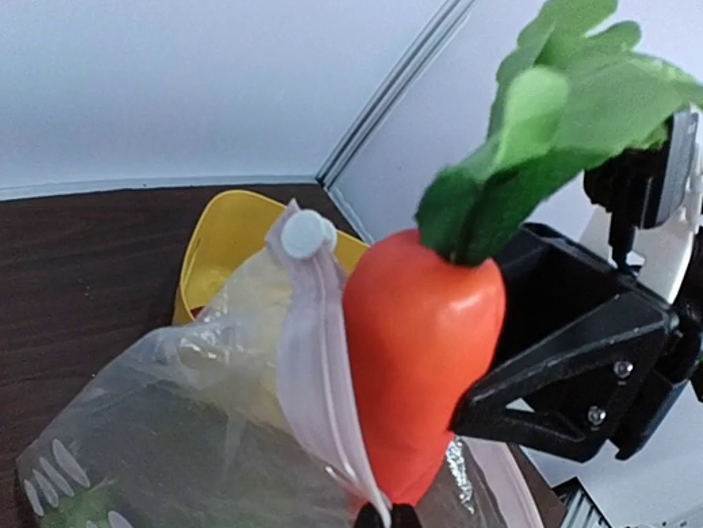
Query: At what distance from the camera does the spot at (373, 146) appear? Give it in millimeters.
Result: about 794 mm
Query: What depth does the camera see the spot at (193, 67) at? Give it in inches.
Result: about 19.6 in
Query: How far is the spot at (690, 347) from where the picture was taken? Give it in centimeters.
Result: about 13.1 cm
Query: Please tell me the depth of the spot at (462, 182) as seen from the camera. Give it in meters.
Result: about 0.086 m
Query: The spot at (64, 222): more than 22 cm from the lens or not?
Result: yes
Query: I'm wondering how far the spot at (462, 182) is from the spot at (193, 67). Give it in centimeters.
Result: about 51.7 cm
